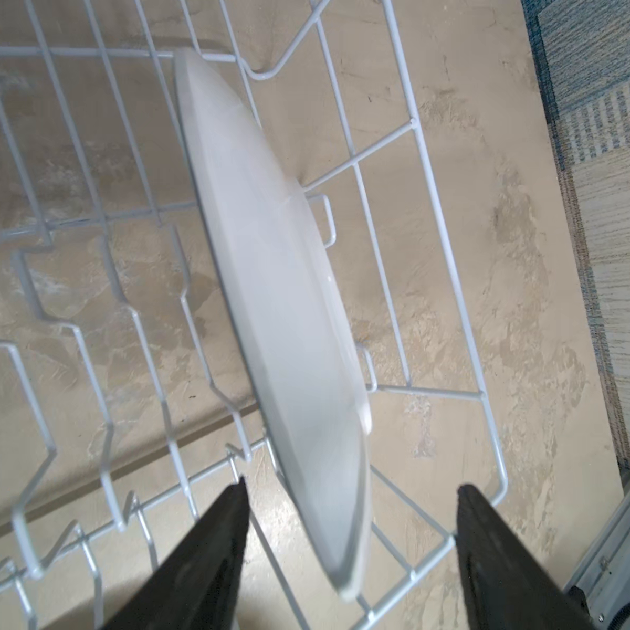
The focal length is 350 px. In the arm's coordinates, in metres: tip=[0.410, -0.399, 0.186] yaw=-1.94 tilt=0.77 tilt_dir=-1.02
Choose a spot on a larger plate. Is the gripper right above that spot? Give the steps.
Larger plate: pixel (282, 296)
Where the gripper would land: (349, 508)
Offset right in the picture ≈ -0.024 m
Offset up in the picture ≈ 0.050 m
Picture right, in the arm's axes = (cos(yaw), sin(yaw)) = (cos(-1.94), sin(-1.94)) = (-0.361, -0.933)
Picture up, in the arm's axes = (-sin(yaw), cos(yaw)) = (0.933, -0.361)
Move = offset right * picture right + offset up * picture up = -0.024 * (-0.361, -0.933) + 0.050 * (0.933, -0.361) = (0.055, 0.004) m
Target = tip + move = (0.410, -0.399) + (0.055, 0.004) = (0.465, -0.395) m
Distance to move = sqrt(0.055^2 + 0.004^2) = 0.055 m
Lined up (within 0.02 m)? 0.055 >= 0.02, so no
